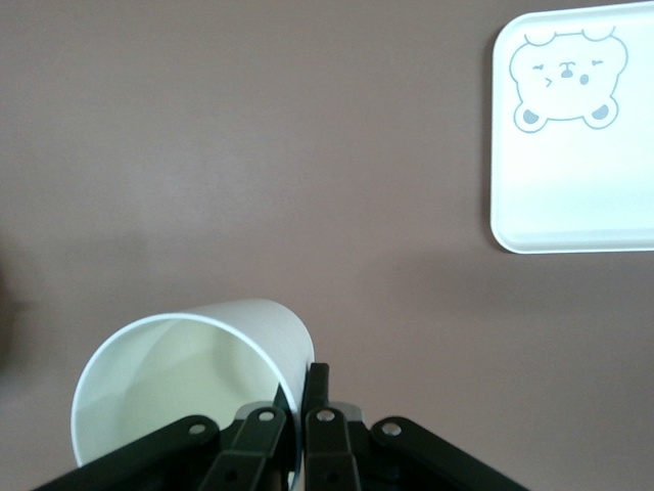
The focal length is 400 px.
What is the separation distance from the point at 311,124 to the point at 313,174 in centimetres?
5.1

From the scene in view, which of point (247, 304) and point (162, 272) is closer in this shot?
point (247, 304)

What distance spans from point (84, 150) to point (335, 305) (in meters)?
0.331

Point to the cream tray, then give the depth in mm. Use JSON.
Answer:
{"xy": [573, 194], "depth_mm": 384}

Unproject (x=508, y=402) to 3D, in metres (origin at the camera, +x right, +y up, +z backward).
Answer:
(0.194, -0.166, -0.427)

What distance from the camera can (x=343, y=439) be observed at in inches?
4.12

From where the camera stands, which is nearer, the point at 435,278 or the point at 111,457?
the point at 111,457

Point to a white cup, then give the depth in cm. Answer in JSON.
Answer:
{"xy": [184, 377], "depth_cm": 19.0}

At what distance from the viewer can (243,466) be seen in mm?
88

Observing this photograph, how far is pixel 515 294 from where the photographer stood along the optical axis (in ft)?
1.338

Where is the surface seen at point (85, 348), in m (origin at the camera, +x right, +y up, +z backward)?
(-0.302, -0.121, -0.485)

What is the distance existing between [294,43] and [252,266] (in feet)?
0.772

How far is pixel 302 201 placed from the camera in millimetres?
421

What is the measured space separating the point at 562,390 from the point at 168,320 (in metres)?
0.417

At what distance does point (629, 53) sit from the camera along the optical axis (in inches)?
14.15

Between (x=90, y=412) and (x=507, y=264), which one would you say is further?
(x=507, y=264)

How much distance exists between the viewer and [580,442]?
1.392ft

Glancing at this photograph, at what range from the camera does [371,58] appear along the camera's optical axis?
39.0cm

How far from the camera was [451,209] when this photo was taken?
0.403m
